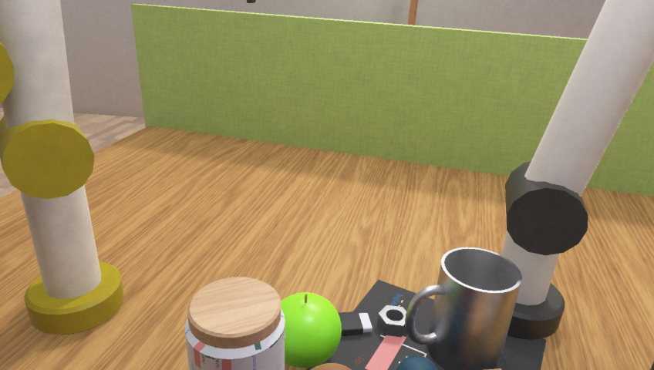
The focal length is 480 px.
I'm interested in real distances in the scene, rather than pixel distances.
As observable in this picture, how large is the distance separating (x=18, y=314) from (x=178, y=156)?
49.3cm

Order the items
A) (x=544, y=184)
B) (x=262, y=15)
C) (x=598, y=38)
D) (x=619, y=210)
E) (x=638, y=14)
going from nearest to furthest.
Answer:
(x=638, y=14), (x=598, y=38), (x=544, y=184), (x=619, y=210), (x=262, y=15)

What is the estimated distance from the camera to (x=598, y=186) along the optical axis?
938mm

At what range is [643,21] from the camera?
15.90 inches

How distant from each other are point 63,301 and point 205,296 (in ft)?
0.72

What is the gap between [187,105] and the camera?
3.636ft

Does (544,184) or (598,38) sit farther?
(544,184)

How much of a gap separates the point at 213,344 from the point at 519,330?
35.1 cm

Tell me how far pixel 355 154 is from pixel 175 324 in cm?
60.4

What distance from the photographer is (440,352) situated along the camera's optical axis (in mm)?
494

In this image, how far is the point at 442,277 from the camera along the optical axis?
475 millimetres

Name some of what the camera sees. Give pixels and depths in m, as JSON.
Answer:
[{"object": "nut", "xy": [389, 319], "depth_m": 0.536}, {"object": "mug", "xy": [468, 310], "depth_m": 0.455}, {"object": "jar", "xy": [235, 327], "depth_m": 0.363}, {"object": "plug", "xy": [355, 323], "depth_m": 0.538}]

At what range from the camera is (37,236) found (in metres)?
0.48

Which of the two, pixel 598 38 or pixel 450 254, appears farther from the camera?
pixel 450 254

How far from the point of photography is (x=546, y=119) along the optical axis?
91.3 centimetres

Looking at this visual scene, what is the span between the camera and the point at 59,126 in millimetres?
436

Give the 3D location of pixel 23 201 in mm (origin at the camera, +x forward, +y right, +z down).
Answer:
(476, -304, 17)

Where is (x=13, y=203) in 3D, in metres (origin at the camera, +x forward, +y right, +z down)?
(0.774, -0.510, 0.031)
